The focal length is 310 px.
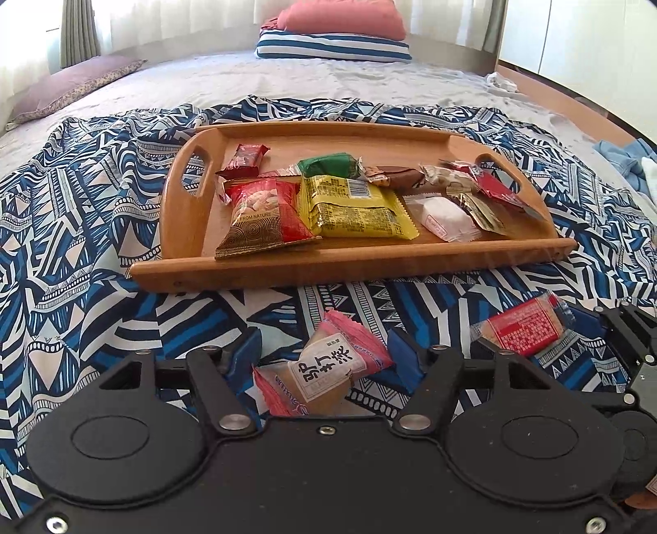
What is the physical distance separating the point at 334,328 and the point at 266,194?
0.100 meters

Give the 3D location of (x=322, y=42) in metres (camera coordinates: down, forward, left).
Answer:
(-0.837, 0.974, 0.015)

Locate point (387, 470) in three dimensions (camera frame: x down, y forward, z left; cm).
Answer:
(3.9, 4.6, -1.1)

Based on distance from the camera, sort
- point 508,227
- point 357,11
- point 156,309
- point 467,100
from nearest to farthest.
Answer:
point 156,309
point 508,227
point 467,100
point 357,11

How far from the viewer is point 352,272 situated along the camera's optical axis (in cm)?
19.6

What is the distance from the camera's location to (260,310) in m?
0.182

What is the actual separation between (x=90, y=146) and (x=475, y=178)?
551mm

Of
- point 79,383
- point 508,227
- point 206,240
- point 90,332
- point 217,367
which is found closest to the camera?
point 217,367

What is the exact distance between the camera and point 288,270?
7.27 inches

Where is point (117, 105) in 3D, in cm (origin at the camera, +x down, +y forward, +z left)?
(-39.0, 57.1, 53.1)

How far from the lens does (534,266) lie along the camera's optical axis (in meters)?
0.233

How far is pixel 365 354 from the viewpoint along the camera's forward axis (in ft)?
0.442

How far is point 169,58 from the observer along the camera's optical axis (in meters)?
1.177

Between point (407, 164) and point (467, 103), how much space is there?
20.32 inches

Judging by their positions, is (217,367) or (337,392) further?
(337,392)

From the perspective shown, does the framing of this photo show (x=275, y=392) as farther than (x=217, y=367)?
Yes

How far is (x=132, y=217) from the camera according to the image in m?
0.208

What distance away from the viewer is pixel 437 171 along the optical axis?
0.923 ft

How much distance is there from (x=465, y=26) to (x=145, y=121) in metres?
1.677

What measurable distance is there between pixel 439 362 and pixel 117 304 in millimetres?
183

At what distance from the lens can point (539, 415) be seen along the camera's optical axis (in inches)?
2.06

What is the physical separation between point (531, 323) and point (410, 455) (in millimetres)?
175

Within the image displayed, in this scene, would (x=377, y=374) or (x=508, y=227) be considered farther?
(x=508, y=227)
